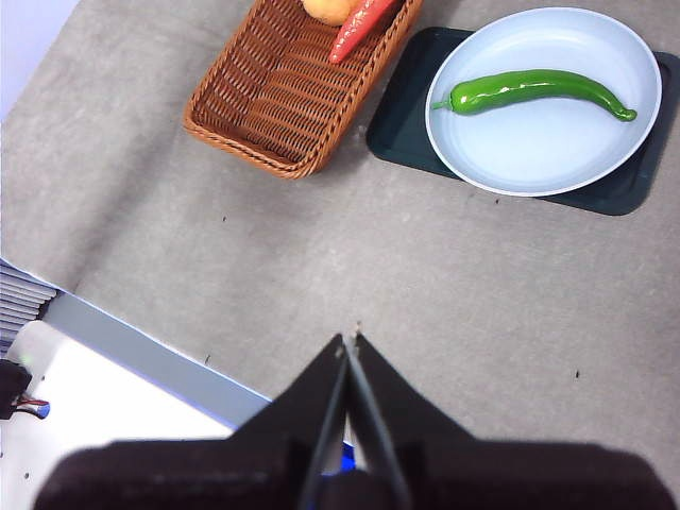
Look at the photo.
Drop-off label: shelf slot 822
**Question:** I need the actual distance from the plate at [543, 150] to the basket at [292, 91], not the on-screen one. Write numbers in words.
**Answer:** twenty-nine centimetres

**Question:** Is it the case that the pepper at [532, 89] lies farther from the camera than the basket at [292, 91]?
**Answer:** nope

**Question:** Need depth of point [601, 347] from the camera. Write numbers in words.
**Answer:** thirty-eight centimetres

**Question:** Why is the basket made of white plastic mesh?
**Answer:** The basket isn't white mesh; it is brown and woven.

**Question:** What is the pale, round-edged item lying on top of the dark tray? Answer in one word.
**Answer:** Plate

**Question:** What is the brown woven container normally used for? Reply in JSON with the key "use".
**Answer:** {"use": "holding and carrying items"}

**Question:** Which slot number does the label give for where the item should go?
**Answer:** Slot 822

